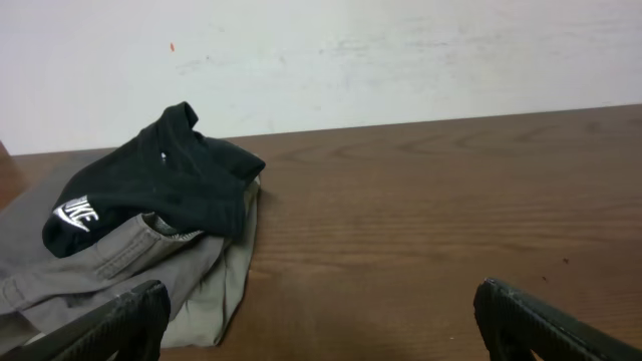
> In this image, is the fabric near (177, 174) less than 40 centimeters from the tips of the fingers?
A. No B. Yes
B
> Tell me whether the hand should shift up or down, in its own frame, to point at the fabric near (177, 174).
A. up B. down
B
